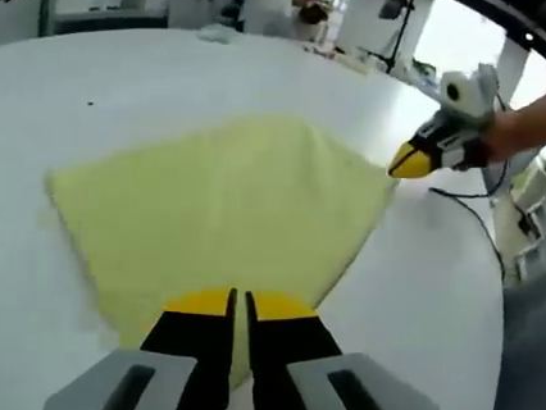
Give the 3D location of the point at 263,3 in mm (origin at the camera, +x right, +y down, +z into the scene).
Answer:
(-31, -1156, 1261)

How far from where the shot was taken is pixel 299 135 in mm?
377

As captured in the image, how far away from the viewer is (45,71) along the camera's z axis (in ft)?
1.06

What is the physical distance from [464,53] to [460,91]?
18.725 ft

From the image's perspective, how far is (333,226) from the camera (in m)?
0.26

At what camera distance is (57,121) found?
0.24m

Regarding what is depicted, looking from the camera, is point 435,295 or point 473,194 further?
point 473,194

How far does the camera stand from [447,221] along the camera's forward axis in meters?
0.34

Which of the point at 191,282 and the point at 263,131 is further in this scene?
the point at 263,131

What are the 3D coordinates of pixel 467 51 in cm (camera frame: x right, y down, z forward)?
(395.8, -277.4, 371.0)

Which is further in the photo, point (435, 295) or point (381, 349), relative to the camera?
point (435, 295)

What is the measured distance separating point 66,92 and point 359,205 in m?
0.44

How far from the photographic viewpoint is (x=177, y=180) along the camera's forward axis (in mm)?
237

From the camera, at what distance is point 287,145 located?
0.35m

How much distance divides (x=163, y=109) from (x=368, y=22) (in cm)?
545.3

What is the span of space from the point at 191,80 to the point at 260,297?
1.499 ft

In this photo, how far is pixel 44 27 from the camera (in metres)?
1.23

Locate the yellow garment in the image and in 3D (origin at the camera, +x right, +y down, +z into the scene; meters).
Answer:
(217, 213), at (-0.046, 0.007, 0.224)
